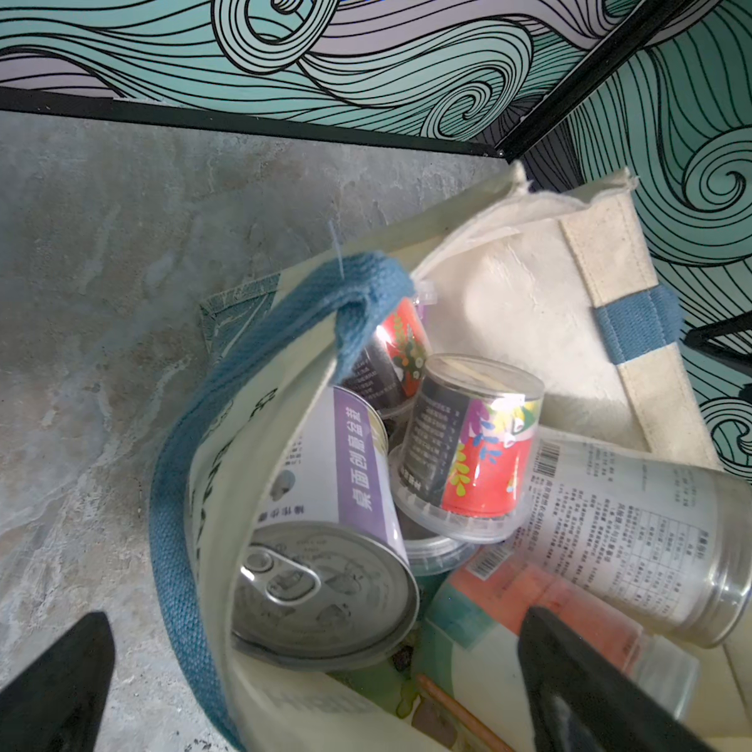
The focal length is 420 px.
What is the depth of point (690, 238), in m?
0.55
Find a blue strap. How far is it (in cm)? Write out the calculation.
Position in the image: (643, 319)
Endpoints: (631, 295), (651, 349)
Apparent span = √((651 − 631)² + (349 − 295)²) = 58 px
True span ≈ 3.6 cm
Depth = focal length × true span ÷ apparent span = 420 × 3.6 ÷ 58 = 26.1 cm
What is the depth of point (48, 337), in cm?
27.2
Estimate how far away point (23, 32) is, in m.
0.30
